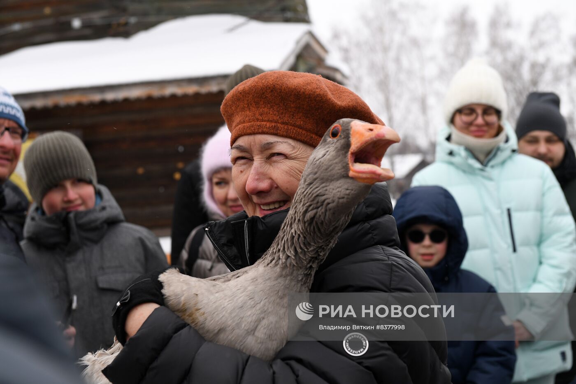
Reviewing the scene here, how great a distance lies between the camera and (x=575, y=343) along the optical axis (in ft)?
13.4

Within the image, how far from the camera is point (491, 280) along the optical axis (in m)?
3.57

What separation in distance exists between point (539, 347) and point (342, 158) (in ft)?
9.12

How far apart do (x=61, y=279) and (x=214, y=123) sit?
21.9 ft

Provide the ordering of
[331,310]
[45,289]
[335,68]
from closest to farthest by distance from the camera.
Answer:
1. [331,310]
2. [45,289]
3. [335,68]

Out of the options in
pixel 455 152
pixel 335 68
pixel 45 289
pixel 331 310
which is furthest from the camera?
pixel 335 68

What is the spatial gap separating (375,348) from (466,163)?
266 cm

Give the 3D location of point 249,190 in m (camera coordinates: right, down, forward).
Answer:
(-0.13, -0.01, 1.78)

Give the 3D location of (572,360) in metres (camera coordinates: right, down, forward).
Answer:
(2.10, 1.24, 3.89)

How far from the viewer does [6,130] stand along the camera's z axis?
342cm

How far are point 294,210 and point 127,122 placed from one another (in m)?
9.12

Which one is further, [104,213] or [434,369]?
[104,213]

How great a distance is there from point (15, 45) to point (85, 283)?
10.8 m

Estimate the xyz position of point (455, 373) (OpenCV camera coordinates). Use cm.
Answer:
(99, 107, 311)

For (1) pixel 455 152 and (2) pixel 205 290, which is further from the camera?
(1) pixel 455 152

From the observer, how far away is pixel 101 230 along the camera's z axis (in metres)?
3.35

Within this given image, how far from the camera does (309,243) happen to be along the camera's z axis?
5.18 feet

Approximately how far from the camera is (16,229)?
3438mm

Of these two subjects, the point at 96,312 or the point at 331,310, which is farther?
the point at 96,312

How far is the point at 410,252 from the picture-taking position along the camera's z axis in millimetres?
3420

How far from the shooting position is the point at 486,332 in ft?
10.3

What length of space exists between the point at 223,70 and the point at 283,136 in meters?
6.41

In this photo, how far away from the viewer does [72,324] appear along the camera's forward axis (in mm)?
3160
